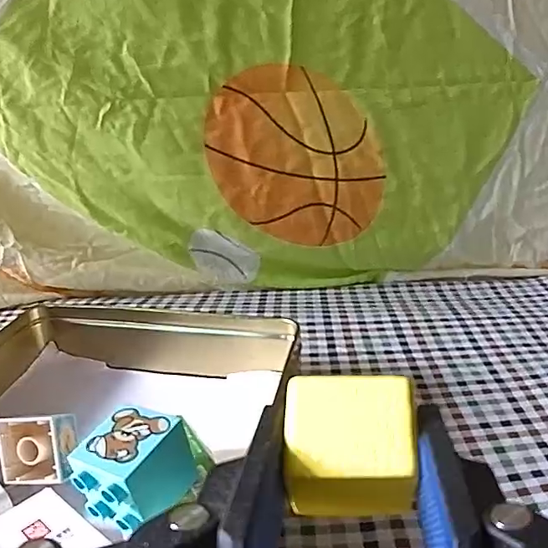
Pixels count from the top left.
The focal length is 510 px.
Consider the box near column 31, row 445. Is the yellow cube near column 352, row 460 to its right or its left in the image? right
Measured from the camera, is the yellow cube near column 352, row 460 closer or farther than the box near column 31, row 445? closer
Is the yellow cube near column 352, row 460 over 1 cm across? Yes
